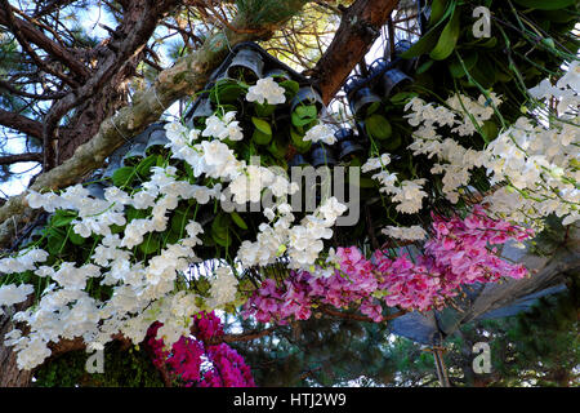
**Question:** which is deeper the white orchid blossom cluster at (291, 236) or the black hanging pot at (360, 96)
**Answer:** The black hanging pot.

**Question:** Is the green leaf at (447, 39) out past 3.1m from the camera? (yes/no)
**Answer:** No.

